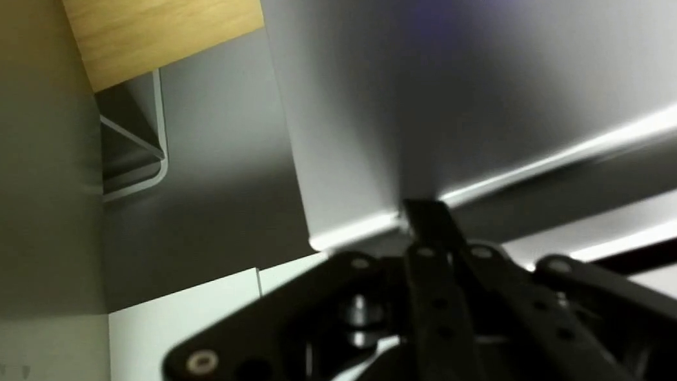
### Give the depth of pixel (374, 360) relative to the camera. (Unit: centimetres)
9.1 centimetres.

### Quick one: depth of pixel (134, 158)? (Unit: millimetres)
1381 millimetres.

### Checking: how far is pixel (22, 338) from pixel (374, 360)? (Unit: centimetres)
72.9 centimetres.

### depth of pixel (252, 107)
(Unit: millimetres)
1351 millimetres.

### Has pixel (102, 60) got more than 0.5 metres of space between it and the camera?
Yes.

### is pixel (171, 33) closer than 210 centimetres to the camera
Yes.

